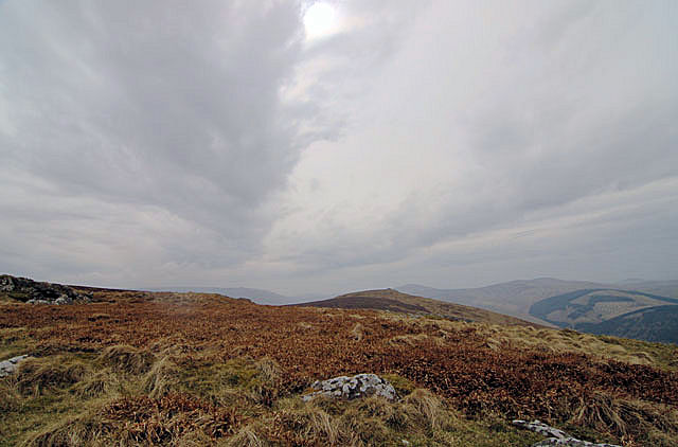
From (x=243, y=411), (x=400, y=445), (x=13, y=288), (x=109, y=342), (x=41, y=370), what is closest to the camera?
(x=400, y=445)

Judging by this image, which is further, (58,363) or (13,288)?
(13,288)

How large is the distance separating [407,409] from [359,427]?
4.46 feet

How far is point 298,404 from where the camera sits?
6770 mm

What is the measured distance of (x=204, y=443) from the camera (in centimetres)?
445

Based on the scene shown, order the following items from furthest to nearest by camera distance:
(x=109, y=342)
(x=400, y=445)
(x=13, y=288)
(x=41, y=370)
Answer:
(x=13, y=288), (x=109, y=342), (x=41, y=370), (x=400, y=445)

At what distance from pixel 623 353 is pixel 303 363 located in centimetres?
1773

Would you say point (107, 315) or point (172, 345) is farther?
point (107, 315)

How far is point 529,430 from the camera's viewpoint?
17.9 feet

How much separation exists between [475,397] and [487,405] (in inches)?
11.9

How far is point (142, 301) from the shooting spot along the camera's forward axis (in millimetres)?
30656

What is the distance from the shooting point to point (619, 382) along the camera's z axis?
7.62 metres

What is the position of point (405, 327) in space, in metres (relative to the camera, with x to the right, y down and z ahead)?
(4.47, 7.05, 17.62)

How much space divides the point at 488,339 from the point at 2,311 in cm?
2882

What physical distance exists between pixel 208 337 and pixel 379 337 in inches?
364

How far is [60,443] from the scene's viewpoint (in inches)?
176

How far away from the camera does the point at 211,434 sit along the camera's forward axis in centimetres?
480

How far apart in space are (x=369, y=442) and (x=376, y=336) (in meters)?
9.91

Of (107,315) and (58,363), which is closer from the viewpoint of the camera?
(58,363)

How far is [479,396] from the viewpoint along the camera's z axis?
6797mm

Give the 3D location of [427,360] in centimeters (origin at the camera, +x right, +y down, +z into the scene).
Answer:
(323, 501, 954)

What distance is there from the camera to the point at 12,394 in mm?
6430

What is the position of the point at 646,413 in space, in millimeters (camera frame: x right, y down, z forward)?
(7043, 4352, 5973)
